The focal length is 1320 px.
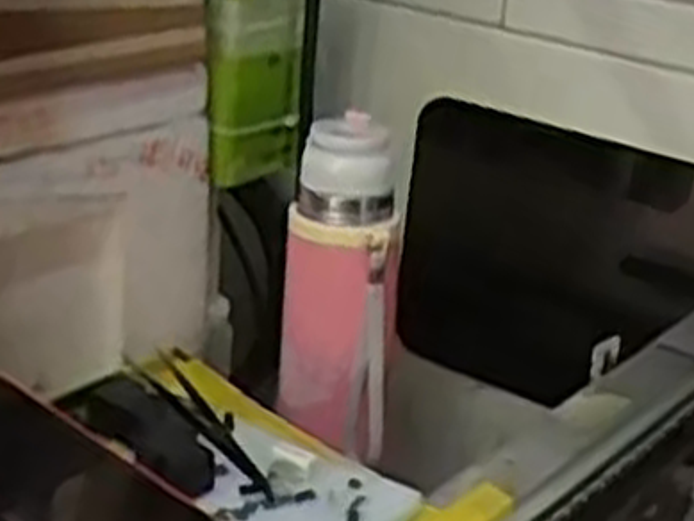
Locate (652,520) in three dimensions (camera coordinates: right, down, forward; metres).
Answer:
(0.182, 0.155, 0.782)

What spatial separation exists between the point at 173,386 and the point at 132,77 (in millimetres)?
170

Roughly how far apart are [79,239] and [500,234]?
0.65m

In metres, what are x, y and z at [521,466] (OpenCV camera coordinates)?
(0.087, 0.102, 0.653)

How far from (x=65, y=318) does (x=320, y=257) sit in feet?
0.47

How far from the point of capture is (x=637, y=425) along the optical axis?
2.354 feet

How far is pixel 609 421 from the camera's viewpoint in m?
0.71

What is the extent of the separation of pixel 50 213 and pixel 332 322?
0.17 metres

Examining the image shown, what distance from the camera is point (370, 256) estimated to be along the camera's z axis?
722 mm

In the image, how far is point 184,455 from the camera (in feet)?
1.93

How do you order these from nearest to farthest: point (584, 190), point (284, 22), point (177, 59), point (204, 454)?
point (204, 454)
point (177, 59)
point (284, 22)
point (584, 190)

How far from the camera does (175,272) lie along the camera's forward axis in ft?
2.55

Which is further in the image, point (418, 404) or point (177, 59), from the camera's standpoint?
point (418, 404)

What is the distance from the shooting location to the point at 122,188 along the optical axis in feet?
2.35

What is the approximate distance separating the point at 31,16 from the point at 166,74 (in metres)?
0.11

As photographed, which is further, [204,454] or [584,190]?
[584,190]

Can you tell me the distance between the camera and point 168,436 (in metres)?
0.59

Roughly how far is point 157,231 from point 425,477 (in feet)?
1.05

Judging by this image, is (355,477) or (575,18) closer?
(355,477)

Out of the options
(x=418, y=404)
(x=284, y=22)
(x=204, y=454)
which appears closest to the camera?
(x=204, y=454)

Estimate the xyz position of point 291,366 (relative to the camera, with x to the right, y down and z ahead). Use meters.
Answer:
(-0.032, 0.061, 0.761)

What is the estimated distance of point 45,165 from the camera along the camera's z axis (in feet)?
2.23

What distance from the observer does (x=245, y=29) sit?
0.77 m
